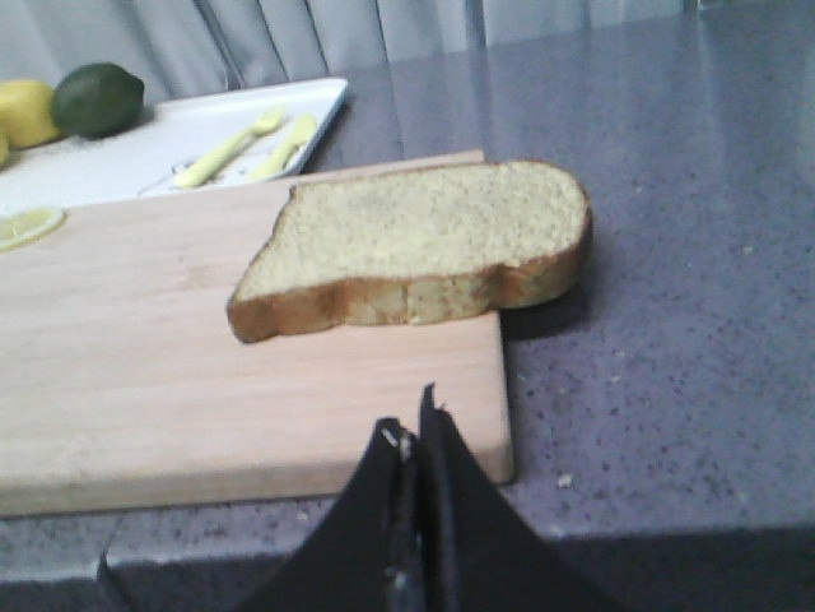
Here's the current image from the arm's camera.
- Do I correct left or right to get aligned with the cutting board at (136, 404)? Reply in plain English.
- That's left.
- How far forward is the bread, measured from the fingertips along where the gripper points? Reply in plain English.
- Around 14.8 cm to go.
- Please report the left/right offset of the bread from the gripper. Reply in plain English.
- 0.6 cm right, roughly.
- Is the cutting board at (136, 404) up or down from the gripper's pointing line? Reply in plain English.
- It's down in the gripper's frame.
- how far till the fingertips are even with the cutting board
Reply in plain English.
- Still 9.9 cm.
